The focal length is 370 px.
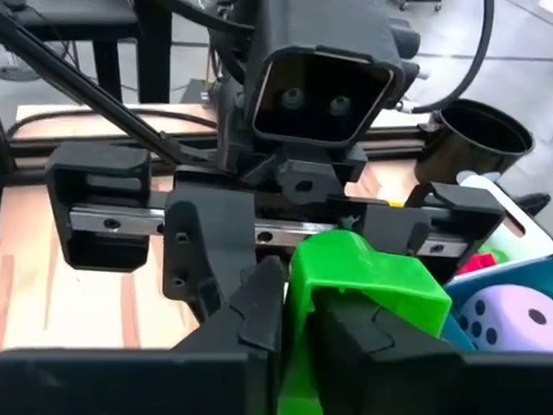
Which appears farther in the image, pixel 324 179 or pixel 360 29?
pixel 324 179

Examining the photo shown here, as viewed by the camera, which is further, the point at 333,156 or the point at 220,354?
the point at 333,156

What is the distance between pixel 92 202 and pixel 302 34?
98mm

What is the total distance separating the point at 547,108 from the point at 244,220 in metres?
3.884

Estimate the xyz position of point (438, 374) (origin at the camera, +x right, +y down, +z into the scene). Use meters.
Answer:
(0.017, 0.018, 0.041)

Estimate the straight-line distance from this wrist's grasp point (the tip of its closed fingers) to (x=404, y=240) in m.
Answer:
0.054

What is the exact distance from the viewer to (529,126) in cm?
290.4

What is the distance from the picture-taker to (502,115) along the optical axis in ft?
2.030

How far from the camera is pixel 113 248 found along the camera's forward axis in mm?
162

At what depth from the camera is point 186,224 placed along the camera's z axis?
12.9 cm

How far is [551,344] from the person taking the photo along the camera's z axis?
1.179ft

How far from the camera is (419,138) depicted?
69.9 centimetres

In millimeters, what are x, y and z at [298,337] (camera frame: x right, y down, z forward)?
(5, 30, 88)

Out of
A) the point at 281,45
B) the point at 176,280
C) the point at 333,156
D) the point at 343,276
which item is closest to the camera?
the point at 343,276

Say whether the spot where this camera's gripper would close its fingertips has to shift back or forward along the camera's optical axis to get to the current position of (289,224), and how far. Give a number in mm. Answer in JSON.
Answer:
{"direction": "forward", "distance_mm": 48}

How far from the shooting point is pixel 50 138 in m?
0.507

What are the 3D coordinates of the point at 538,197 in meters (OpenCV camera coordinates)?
(0.415, -0.016, 0.614)

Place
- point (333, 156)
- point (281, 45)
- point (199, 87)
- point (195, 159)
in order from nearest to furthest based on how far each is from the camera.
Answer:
1. point (281, 45)
2. point (333, 156)
3. point (195, 159)
4. point (199, 87)

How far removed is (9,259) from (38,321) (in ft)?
0.280

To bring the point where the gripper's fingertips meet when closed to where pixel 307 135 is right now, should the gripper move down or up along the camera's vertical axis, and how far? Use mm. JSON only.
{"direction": "up", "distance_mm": 48}

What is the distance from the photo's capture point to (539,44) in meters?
4.255

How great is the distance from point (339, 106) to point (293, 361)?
9.3cm

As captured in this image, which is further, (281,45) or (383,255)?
(281,45)

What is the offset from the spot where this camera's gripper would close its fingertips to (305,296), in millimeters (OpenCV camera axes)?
(1, 1, -25)

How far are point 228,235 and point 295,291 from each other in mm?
42

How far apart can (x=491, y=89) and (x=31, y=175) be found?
11.914 feet

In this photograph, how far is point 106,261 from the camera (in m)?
0.161
